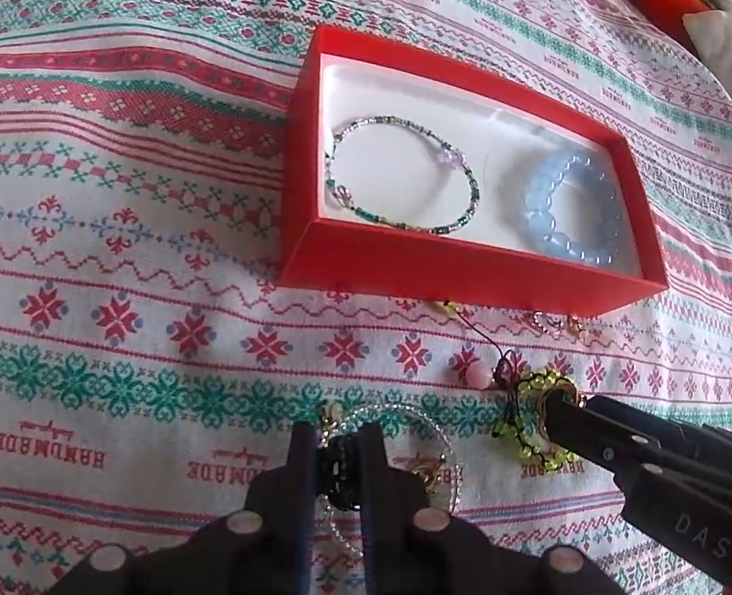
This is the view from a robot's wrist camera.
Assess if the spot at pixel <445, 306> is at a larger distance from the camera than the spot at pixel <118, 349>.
Yep
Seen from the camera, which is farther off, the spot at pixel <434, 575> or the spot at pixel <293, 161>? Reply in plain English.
The spot at pixel <293, 161> is farther.
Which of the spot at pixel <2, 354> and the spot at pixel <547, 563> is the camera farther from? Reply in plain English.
The farther one is the spot at pixel <2, 354>.
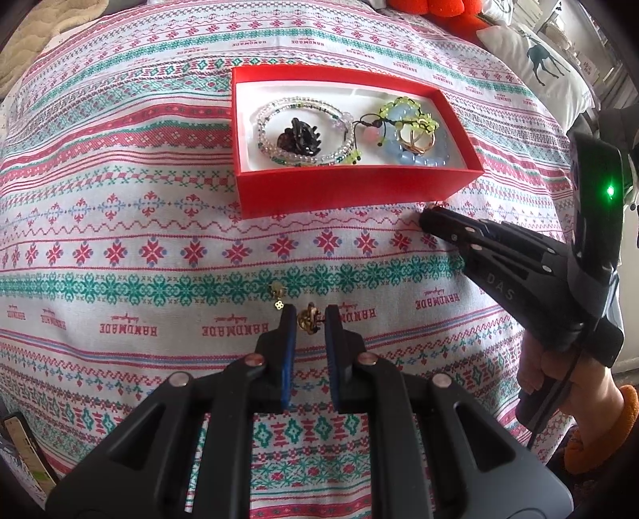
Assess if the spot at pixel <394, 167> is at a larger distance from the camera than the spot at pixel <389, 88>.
Nope
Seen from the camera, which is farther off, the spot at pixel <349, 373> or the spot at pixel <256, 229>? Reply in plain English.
The spot at pixel <256, 229> is farther.
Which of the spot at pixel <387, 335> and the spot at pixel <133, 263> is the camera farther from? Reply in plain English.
The farther one is the spot at pixel <387, 335>.
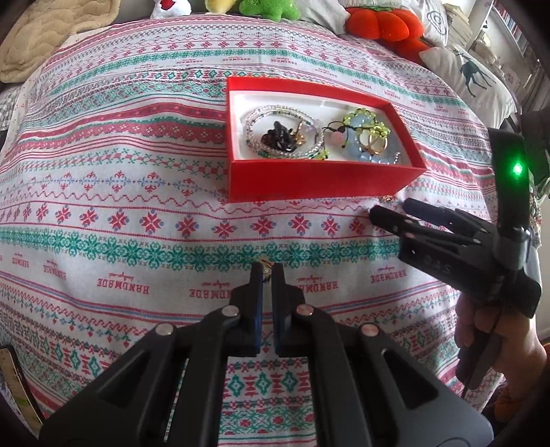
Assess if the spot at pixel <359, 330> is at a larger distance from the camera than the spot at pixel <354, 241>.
Nope
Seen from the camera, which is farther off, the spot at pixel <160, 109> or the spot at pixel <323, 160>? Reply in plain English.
The spot at pixel <160, 109> is farther.
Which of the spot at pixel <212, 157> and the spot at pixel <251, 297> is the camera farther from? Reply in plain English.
The farther one is the spot at pixel <212, 157>.
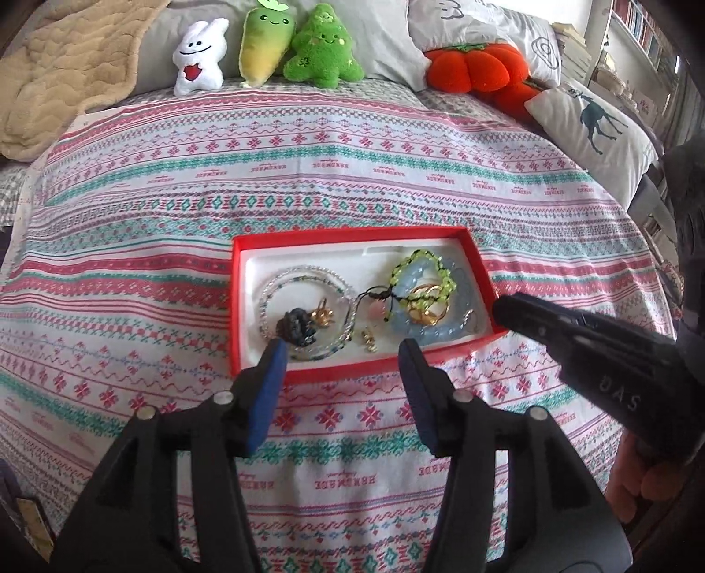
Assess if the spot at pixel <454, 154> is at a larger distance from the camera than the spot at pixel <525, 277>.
Yep
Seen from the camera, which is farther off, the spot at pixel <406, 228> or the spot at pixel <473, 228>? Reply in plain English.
The spot at pixel <473, 228> is farther.
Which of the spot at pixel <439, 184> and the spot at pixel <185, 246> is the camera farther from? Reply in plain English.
The farther one is the spot at pixel <439, 184>.
